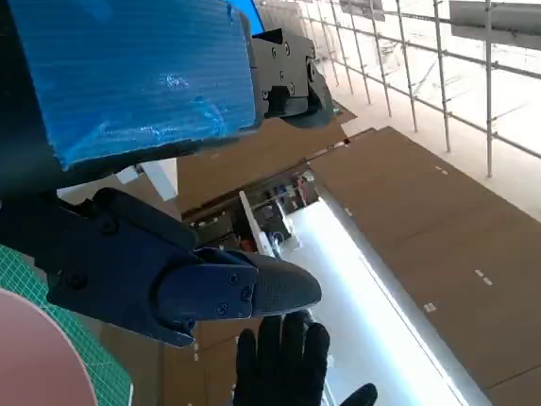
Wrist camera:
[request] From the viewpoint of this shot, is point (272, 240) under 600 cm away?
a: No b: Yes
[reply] b
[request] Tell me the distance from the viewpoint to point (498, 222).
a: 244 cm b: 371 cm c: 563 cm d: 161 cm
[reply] a
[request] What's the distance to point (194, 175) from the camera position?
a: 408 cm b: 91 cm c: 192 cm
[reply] a
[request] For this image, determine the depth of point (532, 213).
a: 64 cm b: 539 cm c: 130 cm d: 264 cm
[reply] d
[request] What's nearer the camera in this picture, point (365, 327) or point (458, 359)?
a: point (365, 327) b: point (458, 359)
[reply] b
